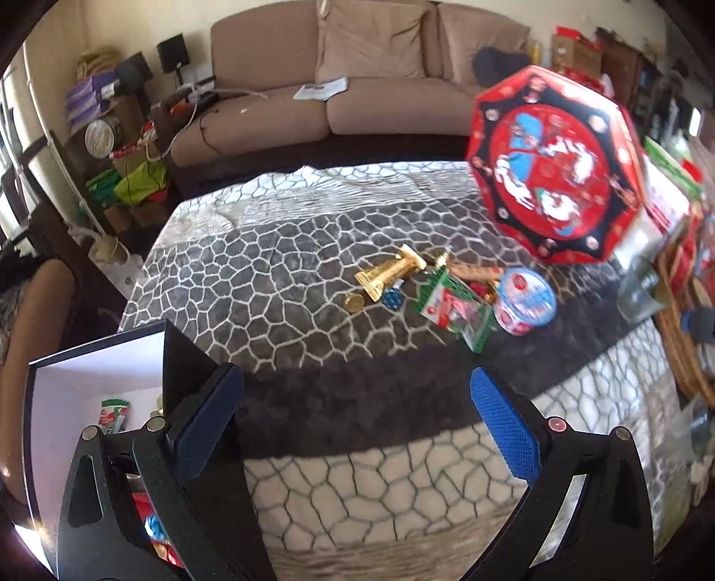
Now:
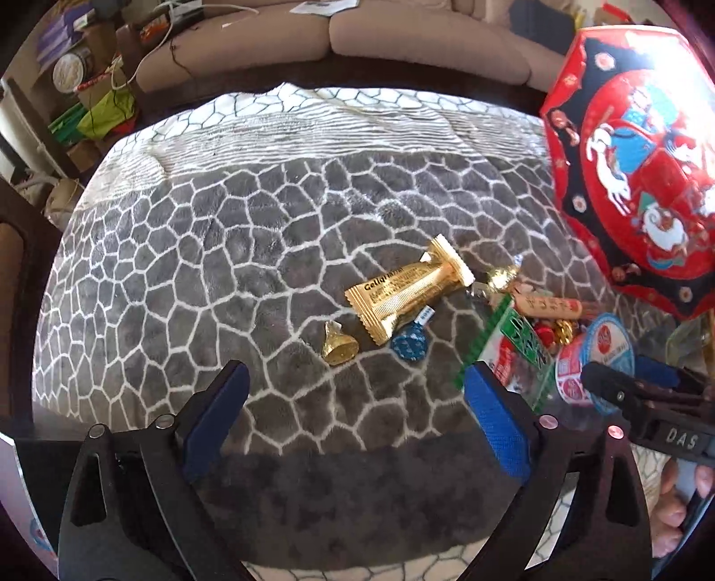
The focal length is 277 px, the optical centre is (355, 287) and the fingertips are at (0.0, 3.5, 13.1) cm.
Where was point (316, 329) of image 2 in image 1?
[341, 297]
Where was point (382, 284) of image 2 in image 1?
[373, 269]
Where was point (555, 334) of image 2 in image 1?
[488, 290]
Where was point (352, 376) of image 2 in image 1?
[362, 318]
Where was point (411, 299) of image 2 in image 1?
[390, 275]
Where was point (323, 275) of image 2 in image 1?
[342, 272]
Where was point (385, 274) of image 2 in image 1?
[375, 266]
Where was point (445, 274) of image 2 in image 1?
[408, 262]
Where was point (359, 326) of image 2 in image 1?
[364, 293]
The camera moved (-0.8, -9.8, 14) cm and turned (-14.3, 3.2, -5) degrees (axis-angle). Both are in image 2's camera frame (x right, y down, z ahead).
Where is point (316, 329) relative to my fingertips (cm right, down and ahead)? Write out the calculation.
In image 1: (341, 297)
Lens distortion: small
Without the rotation = (341, 297) rotated by (14.3, -3.2, 5) degrees = (327, 225)
Parallax in y = 225 − 329 = -104 px
Pixels from centre = 225 − 287 = -62 px
Depth = (focal length × move down − pixels from centre × move ahead) / parallax = (277 × (-9.8) − (-62) × 14) / (-104) = (-2714.6 − (-868)) / (-104) = -1846.6 / (-104) = 17.8 cm
Right of the camera = (x − centre x) × depth / focal length = (316 − 355) × 17.8 / 277 = -2.5 cm
Down from the camera = (y − centre y) × depth / focal length = (329 − 287) × 17.8 / 277 = 2.7 cm
From the fingertips = (right, down, depth) − fingertips = (-2.5, 2.7, 17.8) − (0.0, 3.5, 13.1) = (-2.5, -0.8, 4.7) cm
If I closed now, would that point be between the fingertips? no
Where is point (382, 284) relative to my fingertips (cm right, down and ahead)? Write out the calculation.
In image 1: (373, 269)
Lens distortion: small
Without the rotation = (373, 269) rotated by (14.3, -3.2, 5) degrees = (363, 198)
Parallax in y = 198 − 284 = -86 px
Pixels from centre = 198 − 287 = -89 px
Depth = (focal length × move down − pixels from centre × move ahead) / parallax = (277 × (-9.8) − (-89) × 14) / (-86) = (-2714.6 − (-1246)) / (-86) = -1468.6 / (-86) = 17.1 cm
Right of the camera = (x − centre x) × depth / focal length = (382 − 355) × 17.1 / 277 = 1.7 cm
Down from the camera = (y − centre y) × depth / focal length = (284 − 287) × 17.1 / 277 = -0.2 cm
From the fingertips = (right, down, depth) − fingertips = (1.7, -0.2, 17.1) − (0.0, 3.5, 13.1) = (1.7, -3.7, 4.0) cm
If I closed now, would that point be between the fingertips? no
